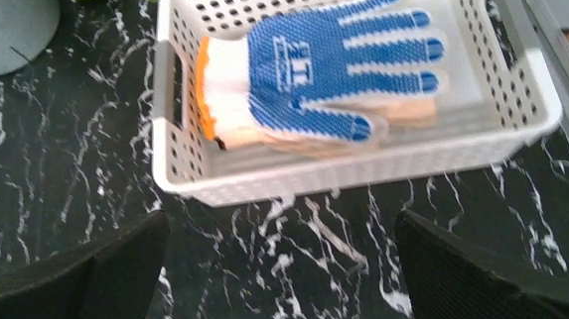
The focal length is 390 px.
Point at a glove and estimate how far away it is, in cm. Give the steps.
Pixel: (309, 66)
Opposite edges: (200, 110), (444, 49)
Span in the image = √((444 − 200)² + (110 − 49)²) = 252 px
Actual span ≈ 22.0 cm
Depth = focal length × actual span ÷ span in the image = 390 × 22.0 ÷ 252 = 34.0 cm
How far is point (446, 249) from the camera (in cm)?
10.3
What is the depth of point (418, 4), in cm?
40.2
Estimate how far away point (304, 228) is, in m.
0.350
